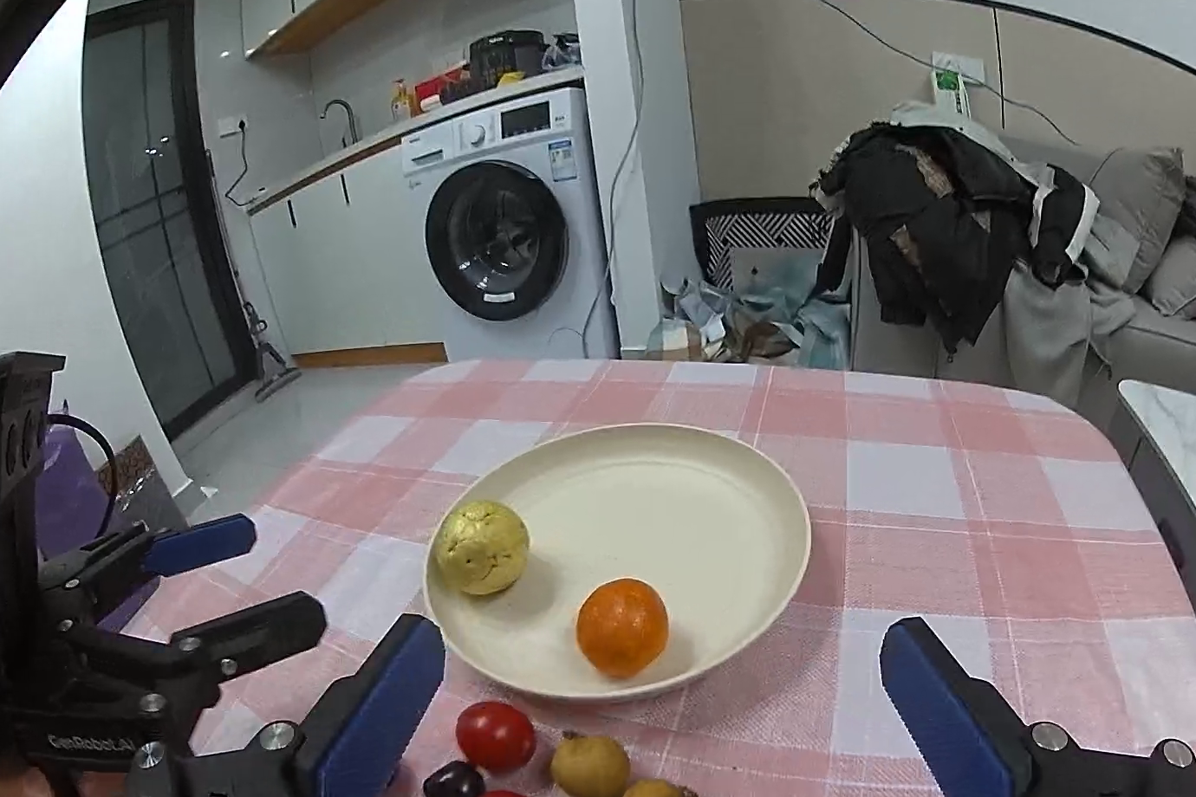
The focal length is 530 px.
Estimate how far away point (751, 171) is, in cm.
149.4
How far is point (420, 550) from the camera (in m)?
0.293
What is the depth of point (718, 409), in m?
0.391
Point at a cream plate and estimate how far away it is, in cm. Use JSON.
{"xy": [691, 484], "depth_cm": 30.5}
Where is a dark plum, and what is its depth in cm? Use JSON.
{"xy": [454, 789], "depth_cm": 15.4}
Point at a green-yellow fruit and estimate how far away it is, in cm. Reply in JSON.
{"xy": [480, 536], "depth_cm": 23.3}
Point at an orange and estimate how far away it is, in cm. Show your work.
Location: (621, 627)
Opposite edges: (582, 655), (662, 600)
Apparent size = sqrt((662 - 582)^2 + (655 - 600)^2) = 97 px
Physical size: about 3.8 cm
Depth = focal length * physical size / apparent size = 530 * 3.8 / 97 = 20.8 cm
